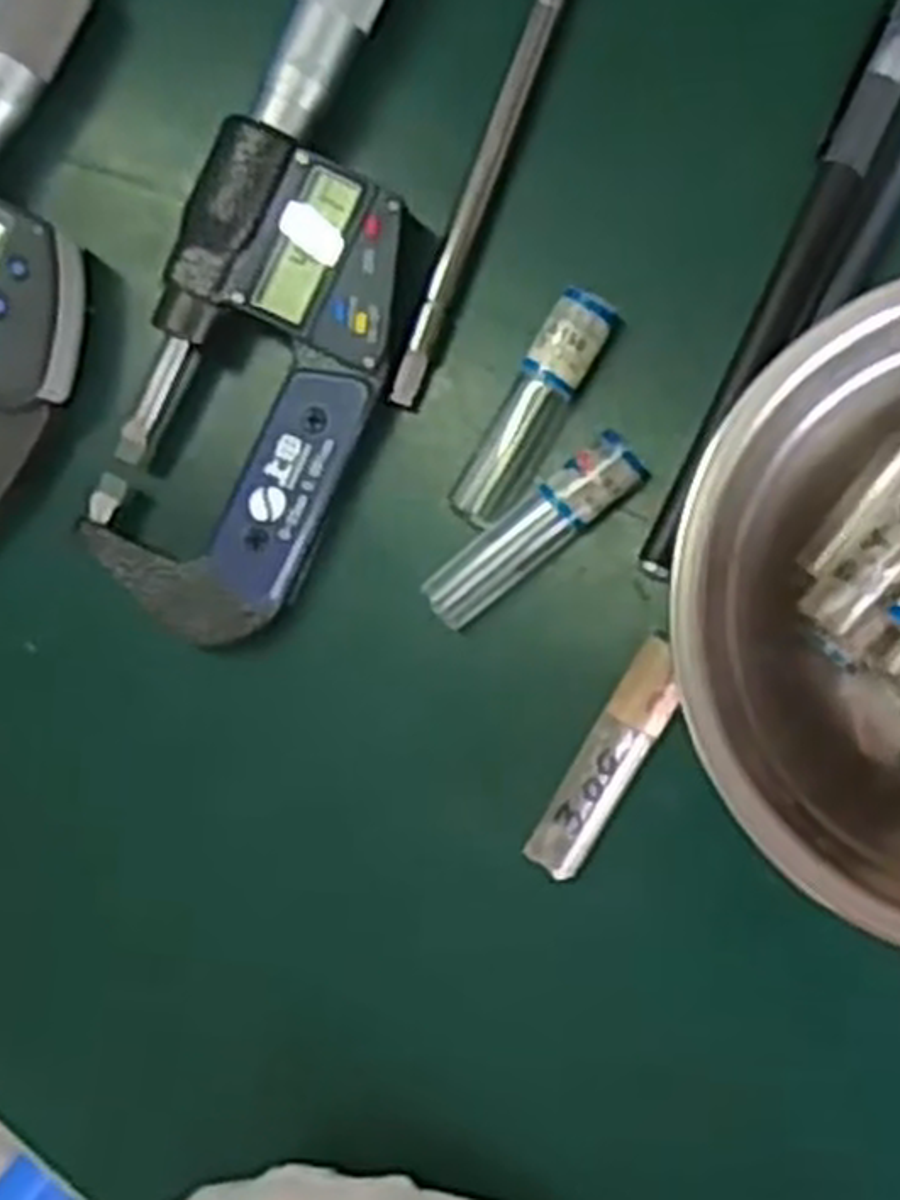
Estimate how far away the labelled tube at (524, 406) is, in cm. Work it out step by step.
Opposite edges: (598, 296), (464, 520)
Actual size ≈ 5.9 cm
Size in the image = √((598 − 464)² + (520 − 296)²) = 261 px
Focal length ≈ 1350 px
Distance from the camera = focal length × actual size ÷ size in the image = 1350 × 5.9 ÷ 261 = 30.5 cm
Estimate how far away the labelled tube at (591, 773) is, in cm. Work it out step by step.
Opposite edges: (671, 649), (541, 869)
Actual size ≈ 5.7 cm
Size in the image = √((671 − 541)² + (869 − 649)²) = 256 px
Distance from the camera = focal length × actual size ÷ size in the image = 1350 × 5.7 ÷ 256 = 30.1 cm
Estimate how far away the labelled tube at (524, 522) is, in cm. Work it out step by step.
Opposite edges: (432, 613), (632, 451)
Actual size ≈ 5.8 cm
Size in the image = √((632 − 432)² + (613 − 451)²) = 257 px
Distance from the camera = focal length × actual size ÷ size in the image = 1350 × 5.8 ÷ 257 = 30.5 cm
